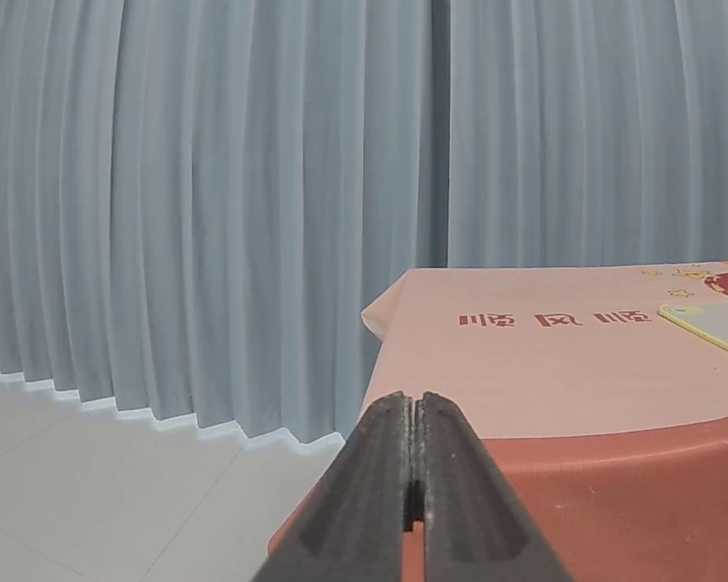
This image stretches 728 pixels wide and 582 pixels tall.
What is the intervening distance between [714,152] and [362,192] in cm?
107.4

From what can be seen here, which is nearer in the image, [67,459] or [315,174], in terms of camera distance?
[315,174]

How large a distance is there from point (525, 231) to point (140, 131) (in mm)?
1261

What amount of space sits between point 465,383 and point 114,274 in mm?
1411

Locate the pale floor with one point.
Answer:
(31, 505)

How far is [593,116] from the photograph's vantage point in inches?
39.82

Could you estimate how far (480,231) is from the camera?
1143mm

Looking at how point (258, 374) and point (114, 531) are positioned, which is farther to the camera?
point (258, 374)

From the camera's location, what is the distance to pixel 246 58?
1.110 m

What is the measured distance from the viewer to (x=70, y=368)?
60.48 inches

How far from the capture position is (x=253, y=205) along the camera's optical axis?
1231 millimetres

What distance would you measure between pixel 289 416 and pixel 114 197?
37.28 inches

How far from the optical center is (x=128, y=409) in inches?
59.96

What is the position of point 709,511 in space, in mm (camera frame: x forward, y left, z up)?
(213, -216, -159)

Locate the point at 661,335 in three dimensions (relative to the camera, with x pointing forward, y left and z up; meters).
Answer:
(0.391, -0.312, -0.061)

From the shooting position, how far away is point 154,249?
4.331ft

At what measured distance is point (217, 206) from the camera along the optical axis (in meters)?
1.253

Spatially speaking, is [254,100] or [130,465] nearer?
[254,100]
